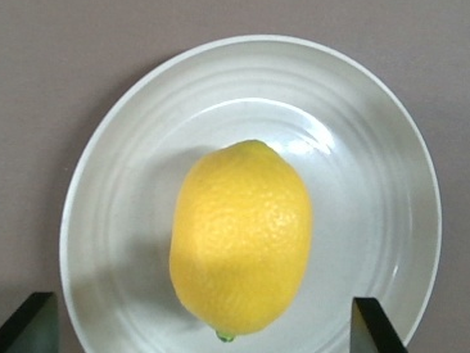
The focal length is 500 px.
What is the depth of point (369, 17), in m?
0.285
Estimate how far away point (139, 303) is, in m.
0.232
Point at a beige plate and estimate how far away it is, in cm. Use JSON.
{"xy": [374, 191], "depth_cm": 27.1}
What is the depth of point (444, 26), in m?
0.301
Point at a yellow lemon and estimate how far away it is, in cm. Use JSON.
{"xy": [242, 235], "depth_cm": 19.3}
